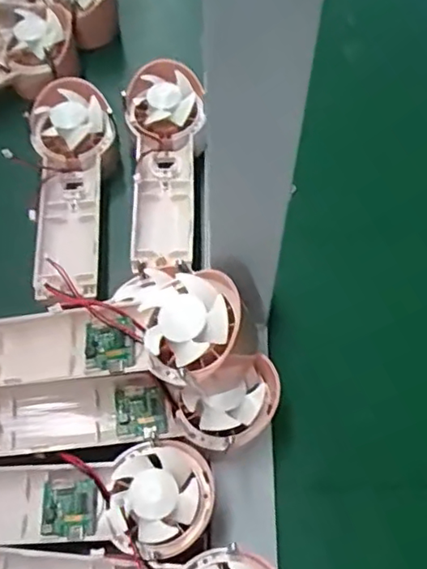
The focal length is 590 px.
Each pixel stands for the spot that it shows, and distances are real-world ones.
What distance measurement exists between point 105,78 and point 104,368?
1.101 ft

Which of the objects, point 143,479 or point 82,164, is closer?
point 143,479

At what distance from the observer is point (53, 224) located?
1.403 feet

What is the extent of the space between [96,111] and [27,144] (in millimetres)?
61

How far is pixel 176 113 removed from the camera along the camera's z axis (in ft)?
1.479

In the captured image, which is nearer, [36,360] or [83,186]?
[36,360]

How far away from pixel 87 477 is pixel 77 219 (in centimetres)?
18.4

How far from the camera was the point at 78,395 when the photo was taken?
355 mm

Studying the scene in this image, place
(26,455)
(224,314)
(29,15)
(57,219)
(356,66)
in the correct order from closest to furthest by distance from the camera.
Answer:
(224,314)
(26,455)
(57,219)
(29,15)
(356,66)

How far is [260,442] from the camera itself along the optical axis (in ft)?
1.256

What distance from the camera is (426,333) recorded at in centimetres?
42.8

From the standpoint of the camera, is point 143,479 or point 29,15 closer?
point 143,479

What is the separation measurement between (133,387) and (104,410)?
0.074ft

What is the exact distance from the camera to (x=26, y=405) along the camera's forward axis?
1.157 ft

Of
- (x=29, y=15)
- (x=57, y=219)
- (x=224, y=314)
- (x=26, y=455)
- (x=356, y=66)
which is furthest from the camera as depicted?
(x=356, y=66)

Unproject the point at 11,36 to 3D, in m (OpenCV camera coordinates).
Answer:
(-0.158, -0.194, 0.479)

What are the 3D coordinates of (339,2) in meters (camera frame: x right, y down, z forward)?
(0.100, -0.224, 0.485)

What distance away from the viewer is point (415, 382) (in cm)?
44.3

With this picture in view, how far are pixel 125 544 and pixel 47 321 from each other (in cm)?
13.4

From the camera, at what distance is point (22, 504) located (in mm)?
336

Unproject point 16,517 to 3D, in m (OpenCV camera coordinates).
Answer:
(-0.112, 0.132, 0.332)

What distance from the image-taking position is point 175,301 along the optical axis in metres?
0.323
